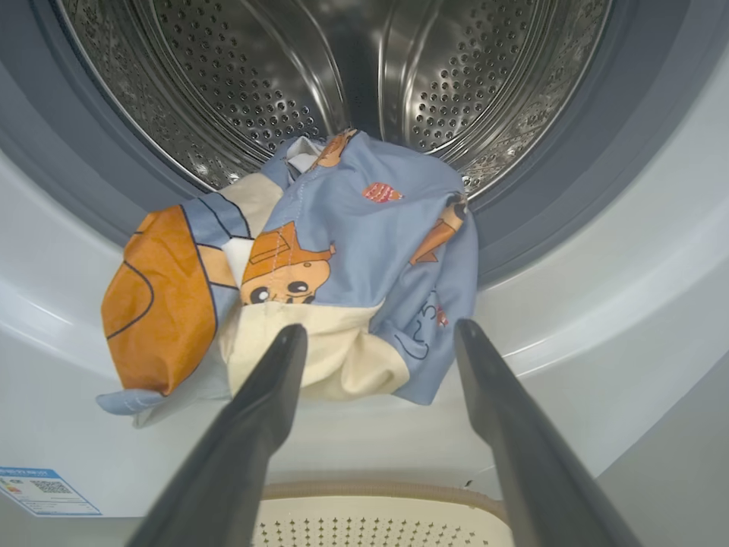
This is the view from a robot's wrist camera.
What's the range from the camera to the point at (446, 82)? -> 46.5 centimeters
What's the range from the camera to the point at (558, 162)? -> 20.2 centimeters
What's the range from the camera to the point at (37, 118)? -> 15.6 centimeters
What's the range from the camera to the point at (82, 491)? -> 32.5 centimeters
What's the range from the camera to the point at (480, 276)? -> 21.6 centimeters
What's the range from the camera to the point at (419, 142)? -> 51.0 centimeters
